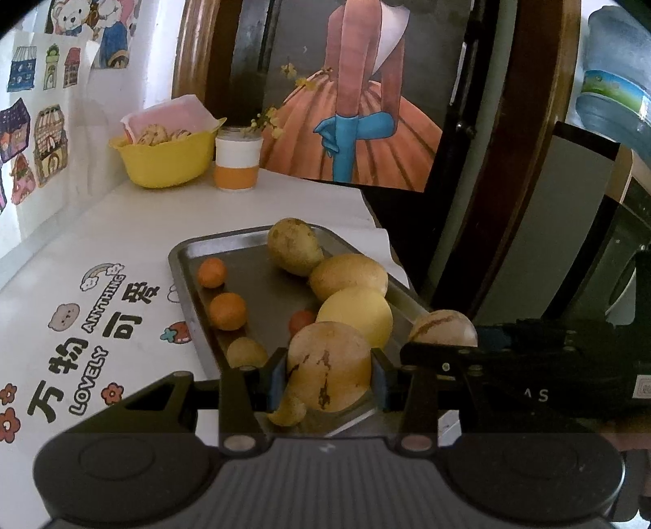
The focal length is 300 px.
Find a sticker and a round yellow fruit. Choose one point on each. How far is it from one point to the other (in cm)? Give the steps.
Sticker: pixel (71, 313), depth ≈ 20.5 cm
Round yellow fruit: pixel (360, 307), depth ≈ 20.7 cm
Gap across the image ≈ 26.3 cm
Depth gap = 20.7 − 20.5 = 0.2 cm
Straight-line distance = √(gap across the image² + depth gap²) = √(26.3² + 0.2²) = 26.3 cm
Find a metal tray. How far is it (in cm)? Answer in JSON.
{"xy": [272, 292], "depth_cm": 28.6}
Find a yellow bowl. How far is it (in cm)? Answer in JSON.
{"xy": [168, 164], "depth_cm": 40.9}
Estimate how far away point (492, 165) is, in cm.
81.9
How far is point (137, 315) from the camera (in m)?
0.227
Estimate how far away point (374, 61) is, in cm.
70.1
